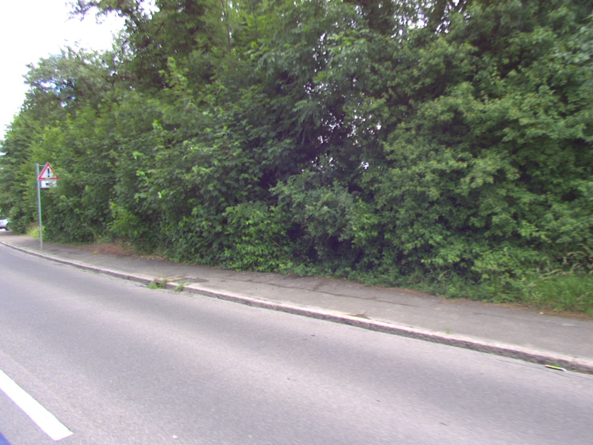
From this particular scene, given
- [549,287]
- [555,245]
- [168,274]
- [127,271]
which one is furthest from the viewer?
[127,271]

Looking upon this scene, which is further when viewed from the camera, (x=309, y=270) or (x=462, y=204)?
(x=309, y=270)

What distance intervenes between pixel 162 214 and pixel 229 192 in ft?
11.8

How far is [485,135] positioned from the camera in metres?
7.02

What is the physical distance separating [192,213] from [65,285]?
351 cm

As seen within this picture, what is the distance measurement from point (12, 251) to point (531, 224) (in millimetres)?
21429

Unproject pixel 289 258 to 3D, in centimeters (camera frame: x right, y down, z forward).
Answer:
(-14, 81, 992)

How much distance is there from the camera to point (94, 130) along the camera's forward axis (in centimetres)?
1811

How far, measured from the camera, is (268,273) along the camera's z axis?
9.49 meters

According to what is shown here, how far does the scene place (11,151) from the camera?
33436 millimetres

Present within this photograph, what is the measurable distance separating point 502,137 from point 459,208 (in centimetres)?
140

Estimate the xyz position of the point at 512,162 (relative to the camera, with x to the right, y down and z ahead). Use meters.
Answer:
(3.31, -0.89, 6.35)

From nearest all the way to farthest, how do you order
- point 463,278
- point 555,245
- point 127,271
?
1. point 555,245
2. point 463,278
3. point 127,271

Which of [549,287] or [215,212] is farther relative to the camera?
[215,212]

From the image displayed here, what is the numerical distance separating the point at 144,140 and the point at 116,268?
3783mm

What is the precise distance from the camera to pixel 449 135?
7.00 m

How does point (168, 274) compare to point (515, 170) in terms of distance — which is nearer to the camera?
point (515, 170)

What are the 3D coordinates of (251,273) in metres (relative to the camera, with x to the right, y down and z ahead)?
(-1.02, 1.12, 9.85)

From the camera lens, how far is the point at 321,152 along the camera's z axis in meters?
9.97

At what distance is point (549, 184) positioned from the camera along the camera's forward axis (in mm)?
6568

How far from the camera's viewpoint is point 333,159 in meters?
9.51

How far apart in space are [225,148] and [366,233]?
463 centimetres

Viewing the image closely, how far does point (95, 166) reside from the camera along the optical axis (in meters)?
15.6
